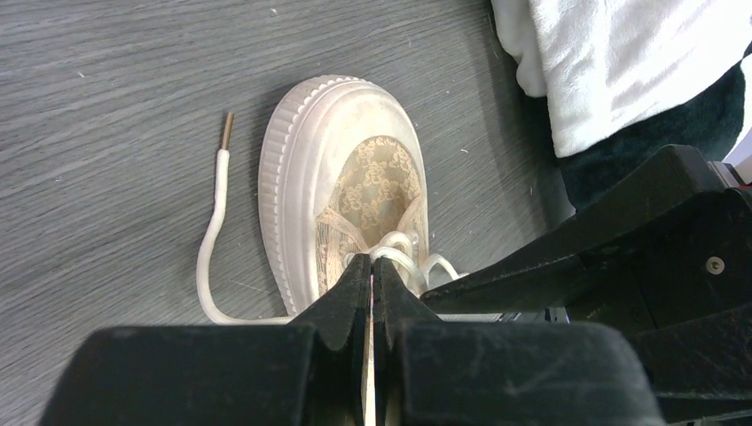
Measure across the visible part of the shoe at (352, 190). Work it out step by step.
Physical size ≈ 9.1 cm
Edge pixels: (260, 218), (423, 169)
Size in the image = √((423 - 260)² + (218 - 169)²) = 170 px
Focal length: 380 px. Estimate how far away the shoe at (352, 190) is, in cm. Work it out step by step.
Depth = focal length · physical size / size in the image = 380 · 9.1 / 170 = 20.3 cm
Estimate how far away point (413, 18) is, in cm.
26.7
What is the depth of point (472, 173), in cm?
32.9
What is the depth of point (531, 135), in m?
0.39
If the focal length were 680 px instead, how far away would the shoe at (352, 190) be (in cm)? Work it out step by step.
Depth = focal length · physical size / size in the image = 680 · 9.1 / 170 = 36.4 cm
